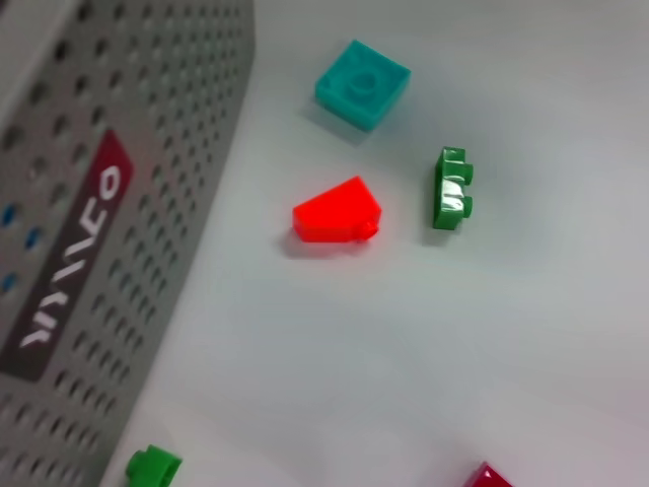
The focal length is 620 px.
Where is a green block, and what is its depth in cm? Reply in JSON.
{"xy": [453, 175], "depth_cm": 25.4}
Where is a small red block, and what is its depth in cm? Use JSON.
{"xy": [346, 213], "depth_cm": 24.6}
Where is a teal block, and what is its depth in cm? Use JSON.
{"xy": [363, 83], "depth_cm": 27.7}
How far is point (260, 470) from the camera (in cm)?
22.1
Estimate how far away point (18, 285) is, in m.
0.12
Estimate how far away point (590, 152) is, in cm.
27.6
